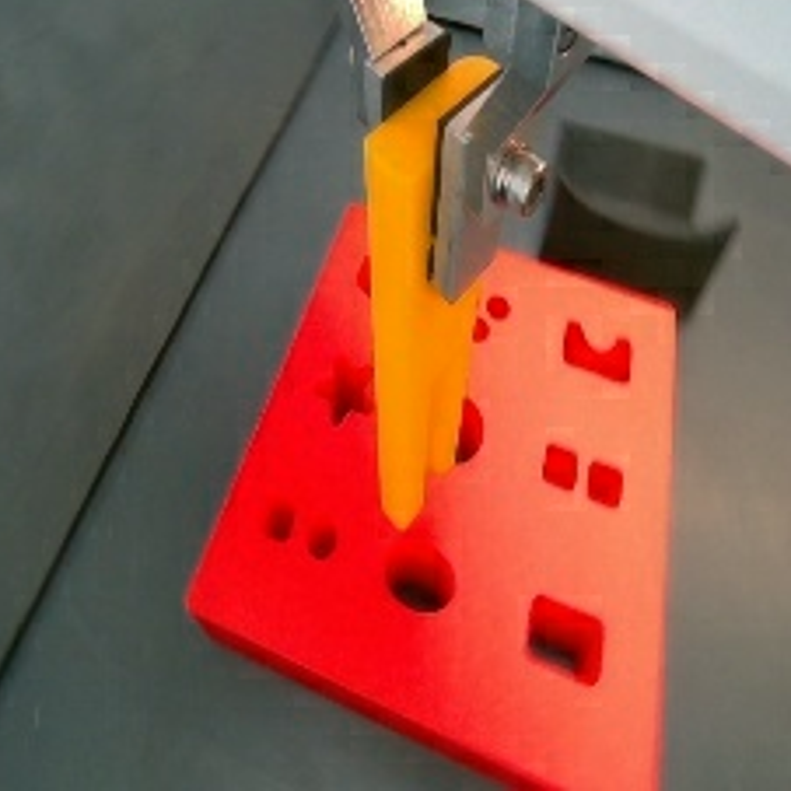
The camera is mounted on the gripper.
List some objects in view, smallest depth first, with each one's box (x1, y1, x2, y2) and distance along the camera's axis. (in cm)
1. red shape sorting board: [189, 206, 676, 791]; 26.8 cm
2. black curved plastic block: [542, 126, 735, 315]; 46.0 cm

